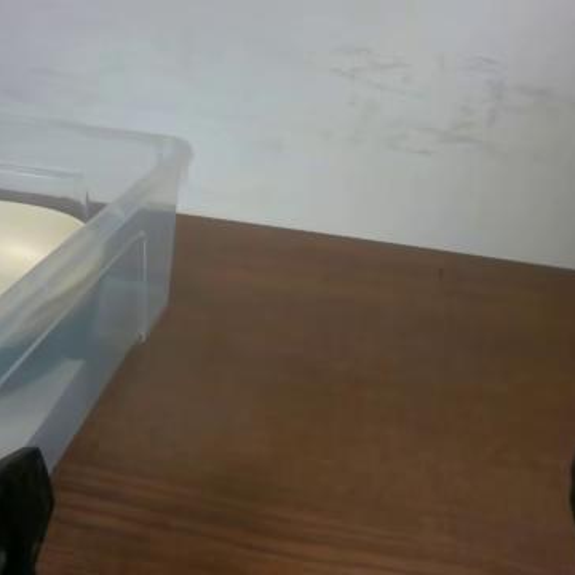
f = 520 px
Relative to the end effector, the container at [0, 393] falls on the left.
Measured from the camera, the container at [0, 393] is 8.4 inches away.
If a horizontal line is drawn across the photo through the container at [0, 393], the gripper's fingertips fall below it.
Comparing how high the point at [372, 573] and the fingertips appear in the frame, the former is lower.
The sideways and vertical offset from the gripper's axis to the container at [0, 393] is 4.9 inches left and 2.3 inches down.
